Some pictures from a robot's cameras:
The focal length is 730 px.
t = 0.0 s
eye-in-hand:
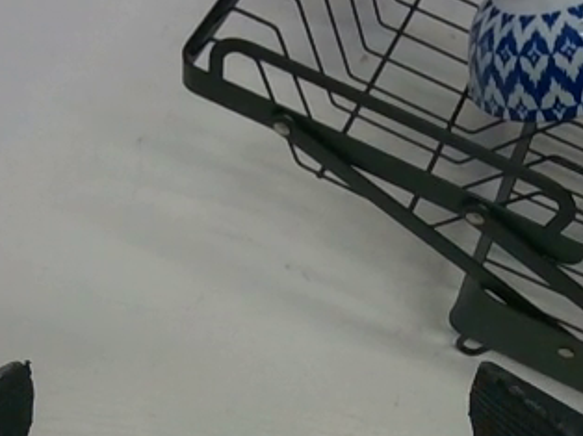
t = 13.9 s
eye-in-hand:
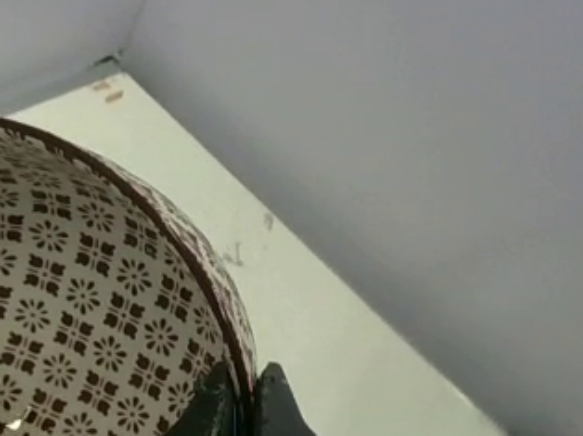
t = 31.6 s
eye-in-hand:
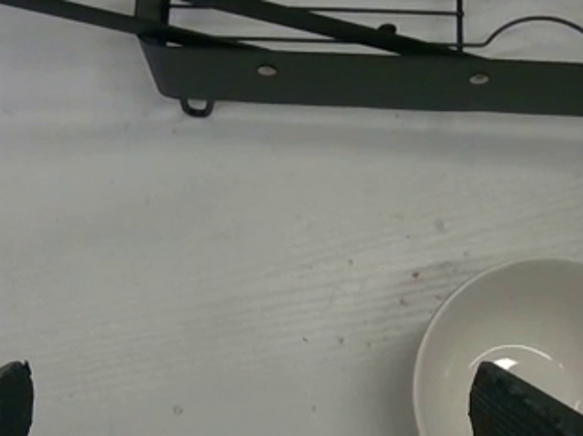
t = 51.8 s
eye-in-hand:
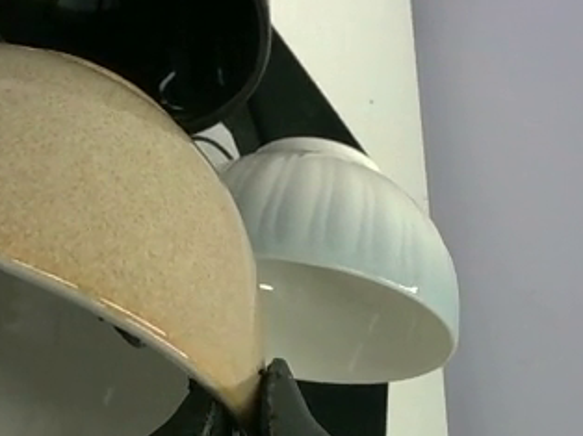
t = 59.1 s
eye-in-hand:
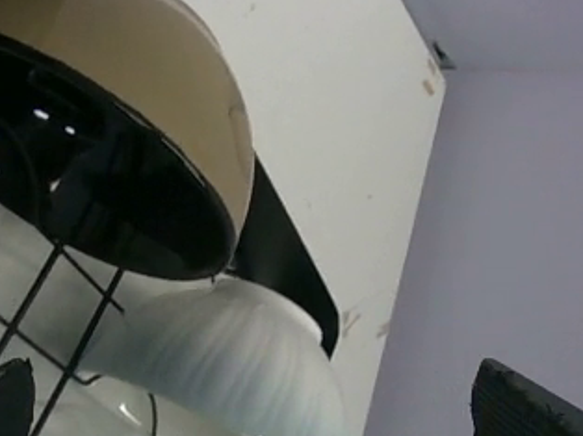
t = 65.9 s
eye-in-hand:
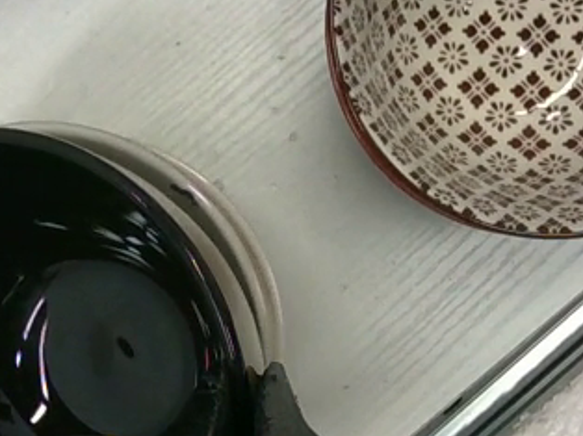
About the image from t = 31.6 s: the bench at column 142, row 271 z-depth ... 360 millimetres
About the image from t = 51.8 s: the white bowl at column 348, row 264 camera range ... 213 millimetres
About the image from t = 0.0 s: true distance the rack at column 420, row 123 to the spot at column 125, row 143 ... 216 millimetres
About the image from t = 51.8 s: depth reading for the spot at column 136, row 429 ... 173 millimetres
